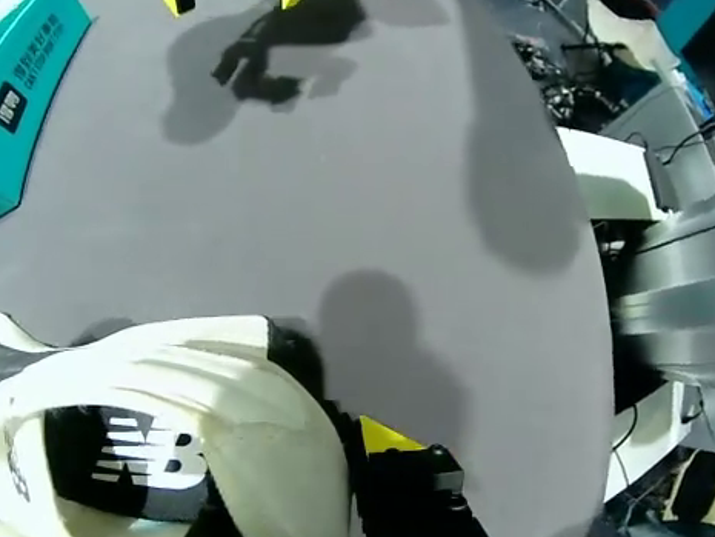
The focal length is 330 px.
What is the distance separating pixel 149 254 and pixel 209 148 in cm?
10.2

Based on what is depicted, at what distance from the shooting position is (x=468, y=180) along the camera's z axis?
0.853 feet

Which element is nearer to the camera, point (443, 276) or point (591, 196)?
point (443, 276)

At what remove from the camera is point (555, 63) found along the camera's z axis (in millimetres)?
1156

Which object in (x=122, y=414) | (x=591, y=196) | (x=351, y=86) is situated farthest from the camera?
(x=591, y=196)

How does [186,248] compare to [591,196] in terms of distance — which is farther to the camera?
[591,196]

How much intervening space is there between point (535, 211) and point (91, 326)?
0.403 m

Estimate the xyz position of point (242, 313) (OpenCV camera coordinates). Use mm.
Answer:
(-83, 31, 222)

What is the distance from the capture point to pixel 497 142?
27.2 cm

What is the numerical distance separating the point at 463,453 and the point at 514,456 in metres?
0.050

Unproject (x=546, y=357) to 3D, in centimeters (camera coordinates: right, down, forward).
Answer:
(16.1, 7.1, 23.5)

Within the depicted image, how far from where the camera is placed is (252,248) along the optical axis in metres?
0.233

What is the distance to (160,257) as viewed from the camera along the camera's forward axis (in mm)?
224

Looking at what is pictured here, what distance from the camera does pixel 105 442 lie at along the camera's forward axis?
0.173m

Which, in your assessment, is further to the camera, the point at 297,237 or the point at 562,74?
the point at 562,74

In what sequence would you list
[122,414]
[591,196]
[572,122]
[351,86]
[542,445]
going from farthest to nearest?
1. [572,122]
2. [591,196]
3. [351,86]
4. [542,445]
5. [122,414]

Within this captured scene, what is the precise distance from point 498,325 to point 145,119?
14.77 inches

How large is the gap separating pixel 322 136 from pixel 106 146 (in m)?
0.222

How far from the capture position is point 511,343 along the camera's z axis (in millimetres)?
235

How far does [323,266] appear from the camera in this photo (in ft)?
0.769

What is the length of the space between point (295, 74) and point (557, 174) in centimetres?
27.1

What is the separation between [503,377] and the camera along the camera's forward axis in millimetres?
229

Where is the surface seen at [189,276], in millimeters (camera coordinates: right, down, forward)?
(-127, 4, 224)
